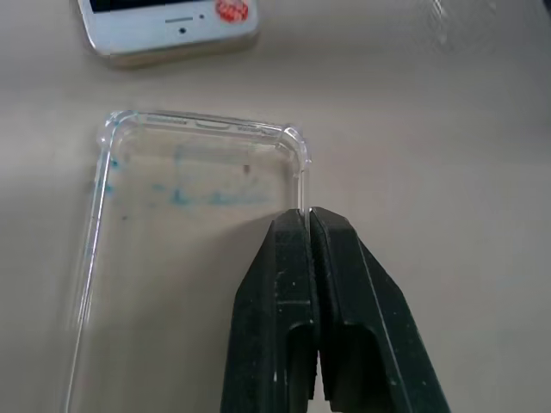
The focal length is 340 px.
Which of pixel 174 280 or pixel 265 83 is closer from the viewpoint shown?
pixel 174 280

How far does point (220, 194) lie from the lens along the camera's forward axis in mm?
103

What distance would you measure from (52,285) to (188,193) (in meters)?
0.042

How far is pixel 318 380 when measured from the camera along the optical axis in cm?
7.7

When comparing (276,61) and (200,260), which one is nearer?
(200,260)

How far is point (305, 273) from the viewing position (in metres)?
0.066

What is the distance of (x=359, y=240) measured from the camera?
2.95 inches

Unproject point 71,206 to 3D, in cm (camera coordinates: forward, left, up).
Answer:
(9.1, 5.5, 0.0)

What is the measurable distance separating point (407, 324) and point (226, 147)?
0.074 m

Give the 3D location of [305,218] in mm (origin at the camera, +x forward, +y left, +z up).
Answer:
(101, -9, -3)

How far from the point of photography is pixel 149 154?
0.101 meters

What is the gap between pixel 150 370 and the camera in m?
0.082

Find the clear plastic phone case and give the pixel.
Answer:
(186, 233)

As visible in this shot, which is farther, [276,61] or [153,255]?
[276,61]

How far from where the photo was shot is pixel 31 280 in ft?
0.271

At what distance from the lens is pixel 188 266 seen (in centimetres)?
9.4

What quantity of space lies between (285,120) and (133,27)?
2.18 inches

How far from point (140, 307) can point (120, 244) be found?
1.8 centimetres
